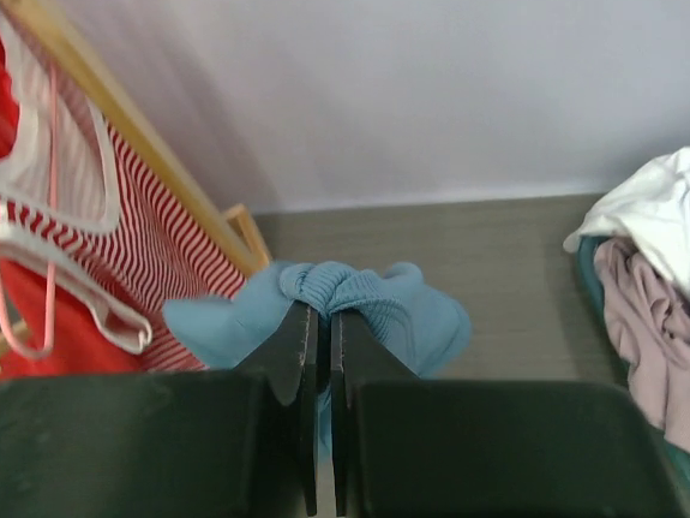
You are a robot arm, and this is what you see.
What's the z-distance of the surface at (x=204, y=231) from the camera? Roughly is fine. 50 cm
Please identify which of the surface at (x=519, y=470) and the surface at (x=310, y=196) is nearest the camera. the surface at (x=519, y=470)
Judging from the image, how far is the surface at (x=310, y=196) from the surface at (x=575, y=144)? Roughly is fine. 36 cm
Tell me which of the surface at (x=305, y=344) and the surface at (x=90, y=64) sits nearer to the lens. the surface at (x=305, y=344)
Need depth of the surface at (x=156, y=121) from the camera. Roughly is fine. 59 cm
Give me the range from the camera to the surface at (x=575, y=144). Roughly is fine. 59 cm
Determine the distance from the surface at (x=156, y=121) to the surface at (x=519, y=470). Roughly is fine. 64 cm
